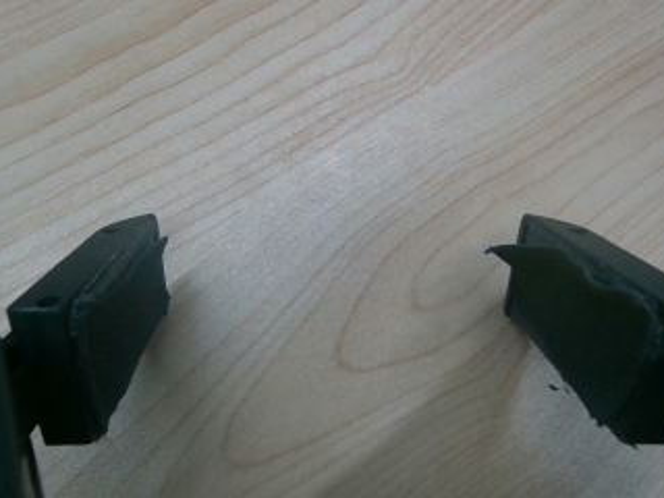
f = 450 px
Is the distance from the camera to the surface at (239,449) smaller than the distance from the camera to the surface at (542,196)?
Yes.

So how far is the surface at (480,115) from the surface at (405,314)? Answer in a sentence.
My estimate is 6.0 centimetres.

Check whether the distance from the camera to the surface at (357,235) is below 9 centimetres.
No.

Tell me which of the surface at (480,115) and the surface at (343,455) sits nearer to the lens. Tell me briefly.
Looks like the surface at (343,455).

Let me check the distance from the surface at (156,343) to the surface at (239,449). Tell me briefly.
3.0 centimetres

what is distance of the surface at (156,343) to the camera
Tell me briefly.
10.0 centimetres.

